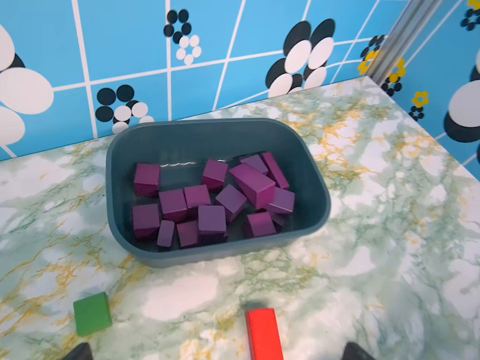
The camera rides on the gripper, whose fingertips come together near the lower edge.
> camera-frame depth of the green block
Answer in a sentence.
The z-distance from the camera to the green block is 24.3cm.
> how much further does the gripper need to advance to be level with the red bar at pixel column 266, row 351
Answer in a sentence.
In the pointing direction, the distance still to close between the jaws and the red bar at pixel column 266, row 351 is 10.5cm.
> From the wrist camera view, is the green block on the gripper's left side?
yes
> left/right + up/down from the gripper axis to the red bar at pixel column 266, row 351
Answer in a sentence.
In gripper coordinates, pointing the fingers straight at the red bar at pixel column 266, row 351 calls for a shift of 5.4cm to the right and 14.3cm down.
